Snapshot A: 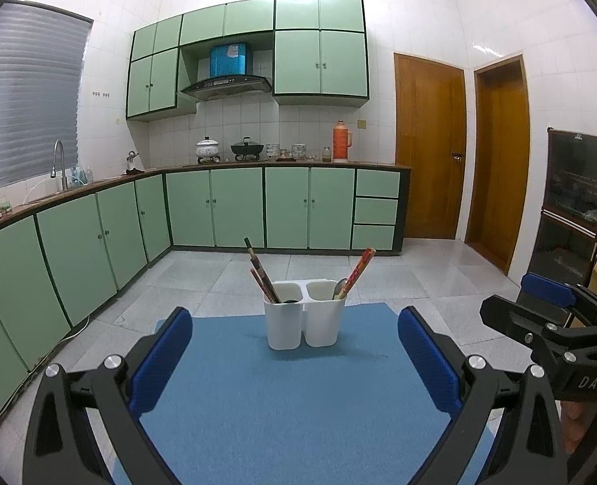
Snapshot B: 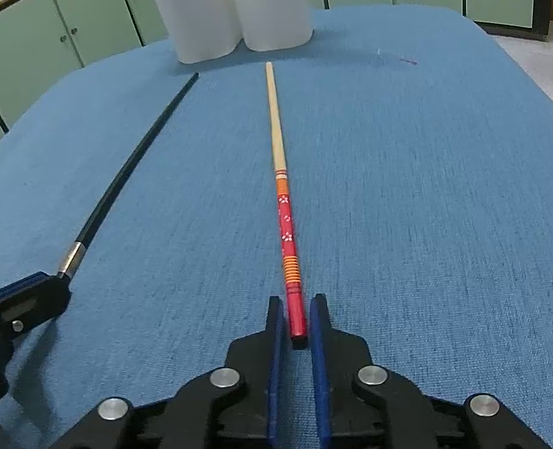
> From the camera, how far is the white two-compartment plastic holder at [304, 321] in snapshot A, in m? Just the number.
0.46
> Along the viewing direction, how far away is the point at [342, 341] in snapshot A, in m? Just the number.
0.49
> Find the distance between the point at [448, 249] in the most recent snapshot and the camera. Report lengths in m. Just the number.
0.13
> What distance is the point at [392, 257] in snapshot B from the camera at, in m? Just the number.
0.13
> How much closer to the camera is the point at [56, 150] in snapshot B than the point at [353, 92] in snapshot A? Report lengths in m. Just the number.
1.48
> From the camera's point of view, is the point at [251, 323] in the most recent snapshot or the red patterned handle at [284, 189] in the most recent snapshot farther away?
red patterned handle at [284, 189] in the most recent snapshot
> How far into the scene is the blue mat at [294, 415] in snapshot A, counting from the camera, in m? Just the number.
0.33
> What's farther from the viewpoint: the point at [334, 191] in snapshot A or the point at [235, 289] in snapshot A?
point at [334, 191] in snapshot A
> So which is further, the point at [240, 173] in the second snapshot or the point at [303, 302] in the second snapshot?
point at [240, 173] in the second snapshot
